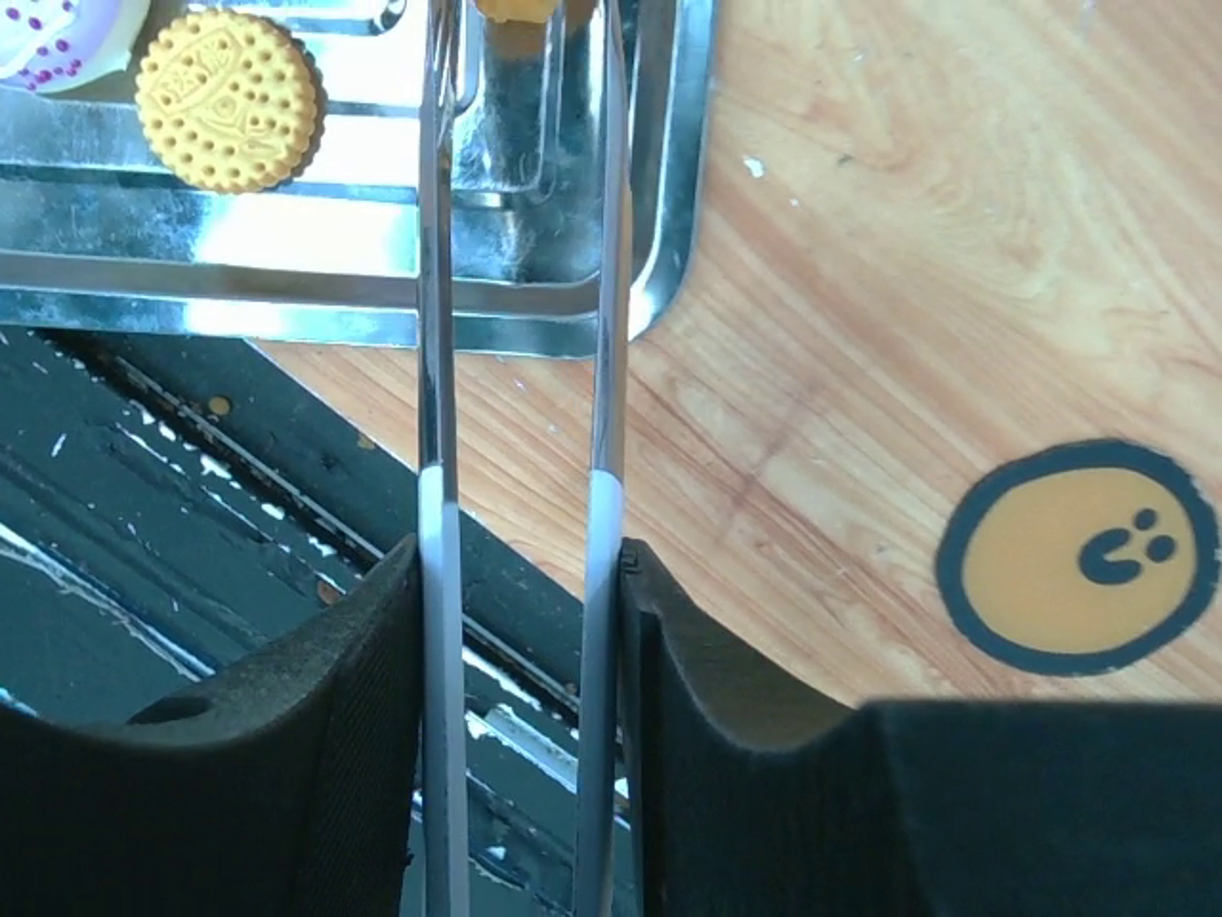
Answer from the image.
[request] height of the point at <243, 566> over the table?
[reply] about 0.0 centimetres
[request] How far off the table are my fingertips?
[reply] about 11.2 centimetres
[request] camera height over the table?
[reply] about 25.0 centimetres
